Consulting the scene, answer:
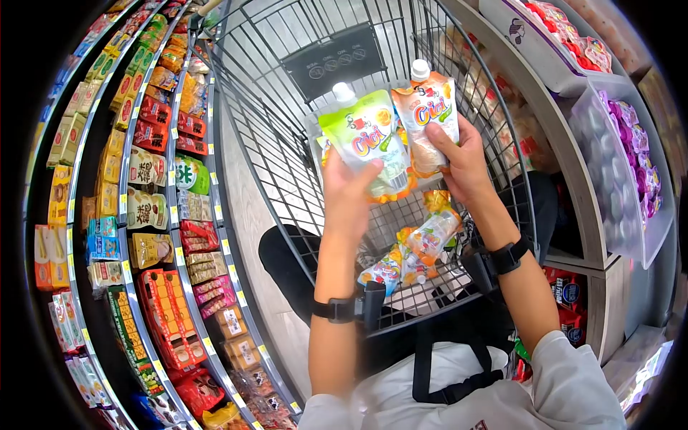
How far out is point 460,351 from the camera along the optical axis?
34.2 cm

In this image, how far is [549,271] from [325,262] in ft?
2.102

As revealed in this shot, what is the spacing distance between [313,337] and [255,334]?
1.025 metres

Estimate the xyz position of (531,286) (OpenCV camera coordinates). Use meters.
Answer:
(0.230, 0.082, 0.222)

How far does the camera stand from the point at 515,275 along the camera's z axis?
0.808ft

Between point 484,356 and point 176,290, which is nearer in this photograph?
point 484,356

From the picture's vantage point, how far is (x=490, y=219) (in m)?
0.258

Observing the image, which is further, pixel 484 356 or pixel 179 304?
pixel 179 304

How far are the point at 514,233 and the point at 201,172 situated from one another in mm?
1419

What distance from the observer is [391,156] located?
0.839 ft

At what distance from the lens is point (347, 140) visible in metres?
0.246

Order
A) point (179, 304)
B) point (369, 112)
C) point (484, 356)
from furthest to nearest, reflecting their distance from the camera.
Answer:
point (179, 304) → point (484, 356) → point (369, 112)

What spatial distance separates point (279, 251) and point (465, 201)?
0.368m

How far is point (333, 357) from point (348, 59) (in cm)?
61.8

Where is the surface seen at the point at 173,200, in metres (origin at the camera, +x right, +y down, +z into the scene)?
(-0.918, -0.122, 0.790)

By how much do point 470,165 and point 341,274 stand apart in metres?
0.210

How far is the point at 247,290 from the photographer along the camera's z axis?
3.730ft

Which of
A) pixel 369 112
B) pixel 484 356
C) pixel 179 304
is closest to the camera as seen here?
pixel 369 112

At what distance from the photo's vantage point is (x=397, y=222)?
61.5 cm

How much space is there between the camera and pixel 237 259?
115.1 cm

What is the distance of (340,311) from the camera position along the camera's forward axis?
28.0cm

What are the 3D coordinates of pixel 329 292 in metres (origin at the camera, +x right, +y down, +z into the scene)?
(-0.040, 0.088, 0.278)
